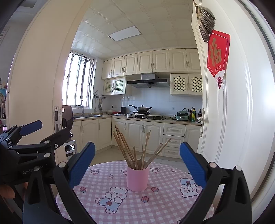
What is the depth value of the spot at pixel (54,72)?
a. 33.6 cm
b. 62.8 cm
a
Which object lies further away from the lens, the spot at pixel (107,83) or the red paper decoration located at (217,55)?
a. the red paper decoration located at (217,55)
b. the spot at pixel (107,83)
b
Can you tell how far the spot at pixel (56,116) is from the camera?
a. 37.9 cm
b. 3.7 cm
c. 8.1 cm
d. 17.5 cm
a
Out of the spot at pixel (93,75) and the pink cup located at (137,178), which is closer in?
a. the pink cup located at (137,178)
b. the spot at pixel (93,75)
a
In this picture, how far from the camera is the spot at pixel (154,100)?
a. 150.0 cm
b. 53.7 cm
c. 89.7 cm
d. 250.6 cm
d
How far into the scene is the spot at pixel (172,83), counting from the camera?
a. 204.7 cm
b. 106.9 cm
a
